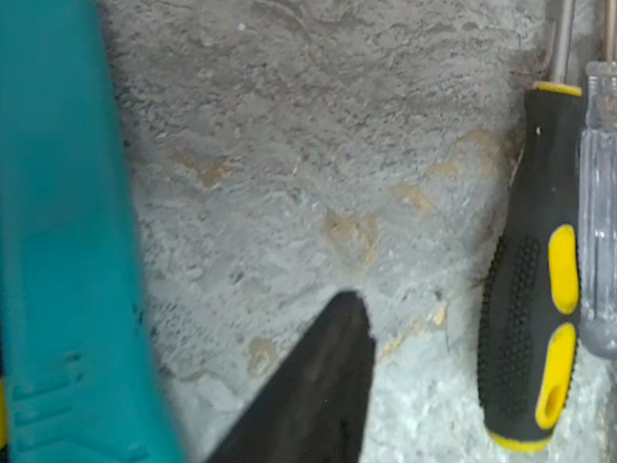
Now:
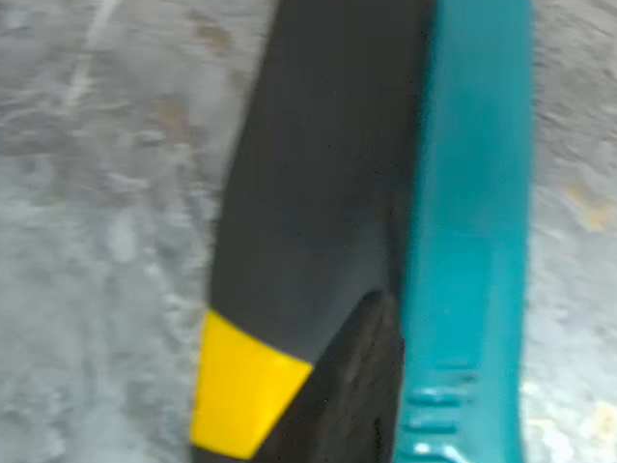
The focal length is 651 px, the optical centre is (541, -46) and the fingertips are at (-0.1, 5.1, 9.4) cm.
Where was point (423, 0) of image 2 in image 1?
out of view
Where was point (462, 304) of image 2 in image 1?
[58, 294]
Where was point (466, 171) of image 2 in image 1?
[42, 173]
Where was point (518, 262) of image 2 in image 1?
[125, 240]
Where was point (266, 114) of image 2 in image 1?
out of view
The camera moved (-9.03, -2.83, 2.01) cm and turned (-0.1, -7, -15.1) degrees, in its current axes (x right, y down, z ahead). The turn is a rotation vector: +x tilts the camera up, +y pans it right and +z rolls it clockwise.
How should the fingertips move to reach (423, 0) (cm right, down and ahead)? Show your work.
Match in image 1: out of view, so can't triangulate
Depth by eye ≈ 14.9 cm
Right of the camera = (x - centre x) * depth / focal length = (423 - 541) * 14.9 / 651 = -2.7 cm
Down from the camera = (y - centre y) * depth / focal length = (0 - (-46)) * 14.9 / 651 = 1.1 cm
Offset = (right, down, depth) - fingertips = (-2.7, 1.1, 14.9) - (-0.1, 5.1, 9.4) = (-2.6, -4.0, 5.5) cm
Would closing now pinch that exact spot? no
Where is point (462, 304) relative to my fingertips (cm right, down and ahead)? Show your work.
Match in image 1: (58, 294)
Lens distortion: small
Corrected for the turn = (58, 294) rotated by (0.1, 7, 15.1) degrees = (108, 148)
Parallax in x = 108 - 462 = -354 px
Pixels from centre = 108 - 541 = -433 px
Depth = (focal length * move right - pixels from centre * move ahead) / parallax = (651 * (-9.03) - (-433) * 2.01) / (-354) = (-5878.53 - (-870.33)) / (-354) = -5008.2 / (-354) = 14.1 cm
Right of the camera ≈ -1.7 cm
Down from the camera ≈ 7.1 cm
Offset = (right, down, depth) - fingertips = (-1.7, 7.1, 14.1) - (-0.1, 5.1, 9.4) = (-1.6, 2.0, 4.7) cm
Would closing now pinch that exact spot? no
